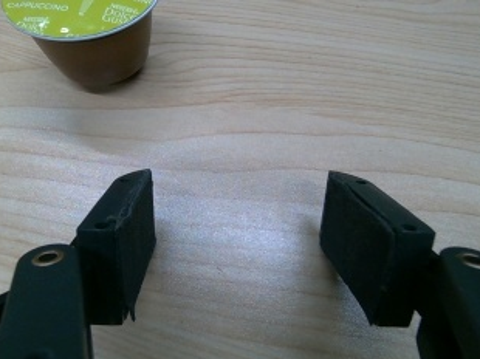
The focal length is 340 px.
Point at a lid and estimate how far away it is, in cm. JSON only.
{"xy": [53, 19], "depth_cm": 10.5}
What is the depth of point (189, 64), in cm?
14.7
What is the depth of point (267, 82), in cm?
14.2
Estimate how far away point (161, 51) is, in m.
0.15
